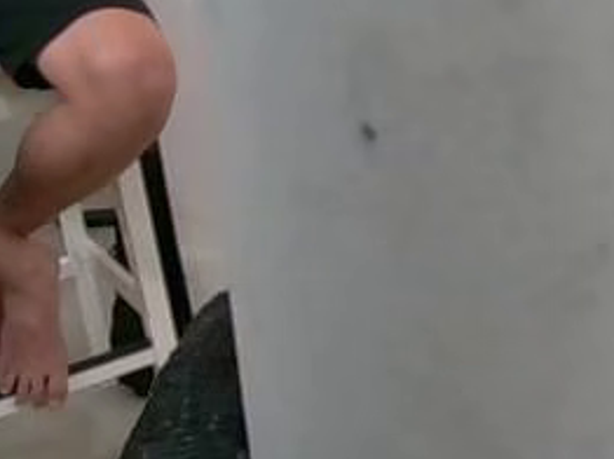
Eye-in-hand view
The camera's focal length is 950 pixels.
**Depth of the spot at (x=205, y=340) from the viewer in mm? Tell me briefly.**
Estimated at 77 millimetres.

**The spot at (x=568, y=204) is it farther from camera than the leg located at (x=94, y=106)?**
no

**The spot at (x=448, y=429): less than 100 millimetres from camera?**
yes

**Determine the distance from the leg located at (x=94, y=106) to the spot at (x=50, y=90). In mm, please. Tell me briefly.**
The distance is about 76 millimetres.

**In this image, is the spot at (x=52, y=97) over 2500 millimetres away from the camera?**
no

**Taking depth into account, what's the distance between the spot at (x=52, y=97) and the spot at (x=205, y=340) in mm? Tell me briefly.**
My estimate is 990 millimetres.

